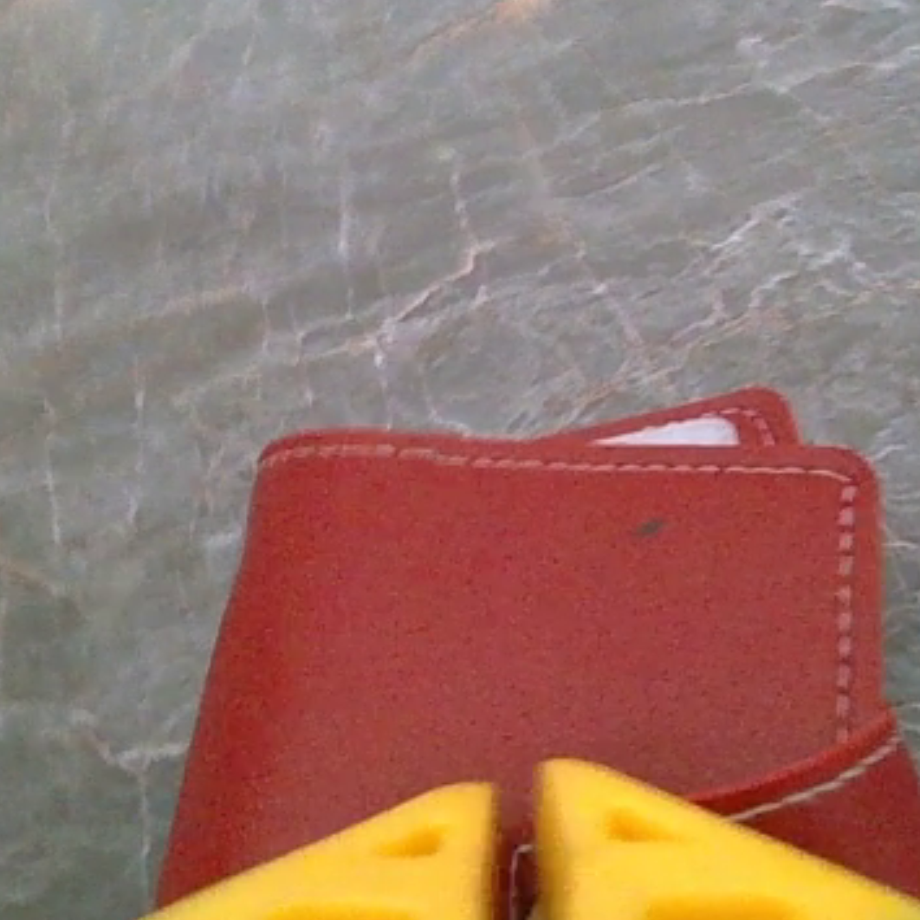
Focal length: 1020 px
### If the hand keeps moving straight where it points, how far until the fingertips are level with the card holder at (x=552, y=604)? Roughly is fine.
Approx. 3 centimeters

